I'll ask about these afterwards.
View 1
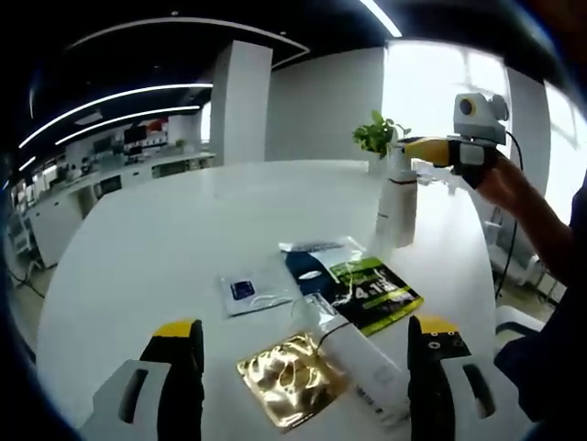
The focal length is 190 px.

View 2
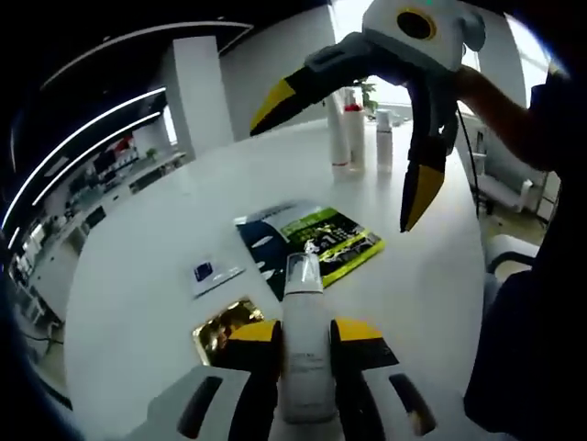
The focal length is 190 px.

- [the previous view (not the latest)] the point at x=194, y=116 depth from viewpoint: 3512 mm
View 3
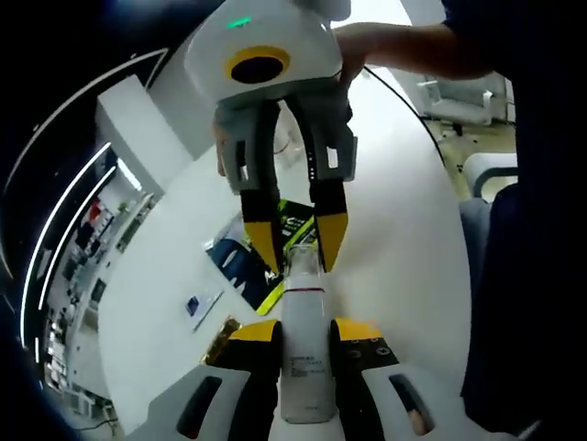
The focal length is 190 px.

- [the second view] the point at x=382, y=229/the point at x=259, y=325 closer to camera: the point at x=259, y=325
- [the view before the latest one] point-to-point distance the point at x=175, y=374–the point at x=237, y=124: 3211 mm
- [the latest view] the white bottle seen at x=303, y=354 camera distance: 85 mm
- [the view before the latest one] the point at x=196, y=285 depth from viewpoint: 178 mm
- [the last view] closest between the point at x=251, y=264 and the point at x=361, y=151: the point at x=251, y=264
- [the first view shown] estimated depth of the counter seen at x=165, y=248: 234 mm
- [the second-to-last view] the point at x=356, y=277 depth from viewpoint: 160 mm
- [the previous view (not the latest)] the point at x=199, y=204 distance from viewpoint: 348 mm
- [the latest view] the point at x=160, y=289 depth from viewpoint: 251 mm
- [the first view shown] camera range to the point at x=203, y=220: 329 mm
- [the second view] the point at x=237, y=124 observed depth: 2599 mm
